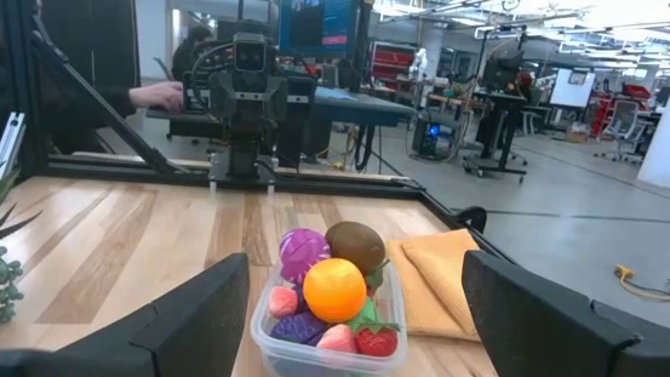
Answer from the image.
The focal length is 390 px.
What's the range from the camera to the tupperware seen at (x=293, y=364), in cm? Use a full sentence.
The tupperware seen at (x=293, y=364) sits 29.2 cm from the camera.
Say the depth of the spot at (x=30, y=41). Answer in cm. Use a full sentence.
Looking through the camera, the spot at (x=30, y=41) is about 60.0 cm away.
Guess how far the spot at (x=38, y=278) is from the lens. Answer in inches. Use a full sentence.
In camera coordinates, the spot at (x=38, y=278) has a depth of 15.5 in.
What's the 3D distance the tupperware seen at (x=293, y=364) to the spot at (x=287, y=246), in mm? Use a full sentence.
The 3D distance between the tupperware seen at (x=293, y=364) and the spot at (x=287, y=246) comes to 113 mm.
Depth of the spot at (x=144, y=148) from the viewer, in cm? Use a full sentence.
The distance from the camera to the spot at (x=144, y=148) is 68.7 cm.
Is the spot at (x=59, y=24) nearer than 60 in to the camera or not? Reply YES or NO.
NO
